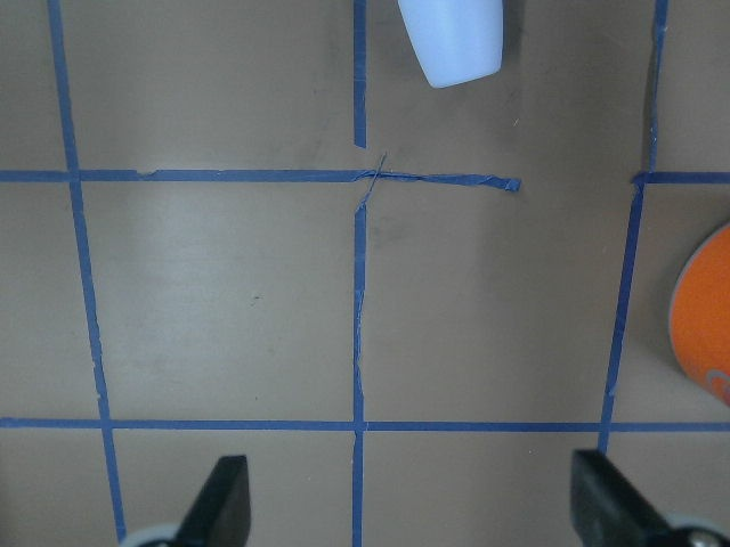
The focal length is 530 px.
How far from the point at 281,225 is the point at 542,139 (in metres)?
0.235

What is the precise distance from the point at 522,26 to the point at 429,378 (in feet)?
1.040

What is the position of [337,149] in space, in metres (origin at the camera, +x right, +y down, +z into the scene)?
(-0.030, -0.102, 0.447)

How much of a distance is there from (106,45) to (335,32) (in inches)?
7.33

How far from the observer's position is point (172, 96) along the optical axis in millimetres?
436

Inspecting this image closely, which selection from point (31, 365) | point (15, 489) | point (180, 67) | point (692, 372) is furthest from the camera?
point (15, 489)

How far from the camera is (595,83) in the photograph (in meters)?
0.432

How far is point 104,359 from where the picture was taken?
1.643 ft

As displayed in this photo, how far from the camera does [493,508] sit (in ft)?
1.773

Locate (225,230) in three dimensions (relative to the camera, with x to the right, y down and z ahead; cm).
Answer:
(-12.9, -3.5, 46.6)

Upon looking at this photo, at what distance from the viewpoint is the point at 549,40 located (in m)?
0.424

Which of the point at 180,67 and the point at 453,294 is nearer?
the point at 180,67

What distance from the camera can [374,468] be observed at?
1.735ft

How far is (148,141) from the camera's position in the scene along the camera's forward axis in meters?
0.446

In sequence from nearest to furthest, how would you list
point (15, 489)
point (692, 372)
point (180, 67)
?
point (180, 67)
point (692, 372)
point (15, 489)

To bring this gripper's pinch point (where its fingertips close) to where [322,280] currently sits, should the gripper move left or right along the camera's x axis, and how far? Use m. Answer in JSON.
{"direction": "left", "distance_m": 0.056}

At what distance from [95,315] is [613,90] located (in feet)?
1.630

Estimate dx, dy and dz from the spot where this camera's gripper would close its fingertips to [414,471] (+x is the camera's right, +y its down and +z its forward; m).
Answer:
(0.032, 0.142, 0.370)

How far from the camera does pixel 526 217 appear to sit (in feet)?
1.514

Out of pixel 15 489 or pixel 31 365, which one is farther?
pixel 15 489

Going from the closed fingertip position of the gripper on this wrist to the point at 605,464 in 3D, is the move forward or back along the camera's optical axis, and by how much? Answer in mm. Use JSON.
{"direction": "back", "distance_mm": 26}

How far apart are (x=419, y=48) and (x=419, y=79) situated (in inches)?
1.98

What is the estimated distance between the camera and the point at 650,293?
0.478 m

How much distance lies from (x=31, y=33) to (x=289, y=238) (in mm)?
263

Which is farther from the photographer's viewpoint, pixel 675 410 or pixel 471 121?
pixel 675 410

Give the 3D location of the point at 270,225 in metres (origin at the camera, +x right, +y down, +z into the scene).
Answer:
(-0.089, -0.040, 0.464)

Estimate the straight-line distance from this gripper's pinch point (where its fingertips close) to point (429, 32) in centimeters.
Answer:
30.8
